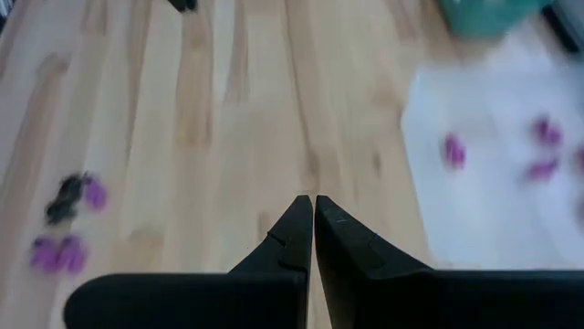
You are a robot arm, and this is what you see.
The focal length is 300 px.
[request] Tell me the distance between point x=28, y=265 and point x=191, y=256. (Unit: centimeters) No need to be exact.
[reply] approximately 14 centimeters
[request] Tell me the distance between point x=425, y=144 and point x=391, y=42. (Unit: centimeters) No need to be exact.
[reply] approximately 15 centimeters
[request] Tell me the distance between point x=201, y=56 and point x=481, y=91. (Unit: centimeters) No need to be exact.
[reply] approximately 34 centimeters
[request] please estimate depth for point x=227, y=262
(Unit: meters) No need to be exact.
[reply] approximately 0.27 meters
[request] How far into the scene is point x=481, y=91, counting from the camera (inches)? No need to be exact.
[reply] approximately 14 inches
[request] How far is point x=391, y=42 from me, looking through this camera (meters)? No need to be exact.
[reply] approximately 0.38 meters
